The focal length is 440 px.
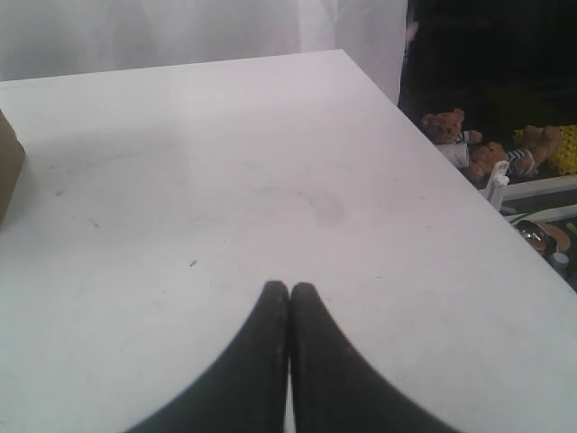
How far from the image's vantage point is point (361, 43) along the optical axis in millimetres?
808

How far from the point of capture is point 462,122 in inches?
68.70

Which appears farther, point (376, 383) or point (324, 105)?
point (324, 105)

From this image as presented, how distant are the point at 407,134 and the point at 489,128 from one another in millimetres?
1556

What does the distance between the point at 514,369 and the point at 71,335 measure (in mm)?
280

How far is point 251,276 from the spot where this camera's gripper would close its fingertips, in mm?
218

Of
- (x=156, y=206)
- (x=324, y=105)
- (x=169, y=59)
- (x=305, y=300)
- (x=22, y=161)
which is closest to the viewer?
(x=305, y=300)

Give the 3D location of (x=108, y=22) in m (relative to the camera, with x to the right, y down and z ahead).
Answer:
(-0.282, -0.278, 0.709)

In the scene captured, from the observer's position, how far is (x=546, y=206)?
5.042 feet

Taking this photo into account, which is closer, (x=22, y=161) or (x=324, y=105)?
(x=22, y=161)

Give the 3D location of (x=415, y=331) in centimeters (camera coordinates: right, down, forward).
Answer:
(8.4, 8.7, 29.2)

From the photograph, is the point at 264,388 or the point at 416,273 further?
the point at 416,273

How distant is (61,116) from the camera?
0.565 m

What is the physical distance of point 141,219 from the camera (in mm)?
394

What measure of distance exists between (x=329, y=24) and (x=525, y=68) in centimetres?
199.2

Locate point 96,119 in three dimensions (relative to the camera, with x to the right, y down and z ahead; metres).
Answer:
(-0.236, -0.097, 0.555)

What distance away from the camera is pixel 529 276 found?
32.9cm

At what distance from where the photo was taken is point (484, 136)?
5.995 ft

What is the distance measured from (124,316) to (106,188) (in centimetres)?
16.8

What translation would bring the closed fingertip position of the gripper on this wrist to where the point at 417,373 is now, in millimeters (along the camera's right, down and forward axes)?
(79, 73, 148)

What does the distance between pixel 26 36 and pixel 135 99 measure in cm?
24.9

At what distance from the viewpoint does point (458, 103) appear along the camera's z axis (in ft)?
6.788

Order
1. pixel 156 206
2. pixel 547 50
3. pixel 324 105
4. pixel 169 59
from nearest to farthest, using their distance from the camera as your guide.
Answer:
pixel 156 206 → pixel 324 105 → pixel 169 59 → pixel 547 50

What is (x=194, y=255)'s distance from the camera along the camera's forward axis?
1.165ft

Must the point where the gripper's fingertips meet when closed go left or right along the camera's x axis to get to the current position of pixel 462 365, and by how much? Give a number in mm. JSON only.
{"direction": "right", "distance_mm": 107}

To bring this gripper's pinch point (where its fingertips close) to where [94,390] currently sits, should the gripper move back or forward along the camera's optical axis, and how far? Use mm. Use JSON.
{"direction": "forward", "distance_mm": 146}

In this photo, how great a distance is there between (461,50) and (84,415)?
2359 mm
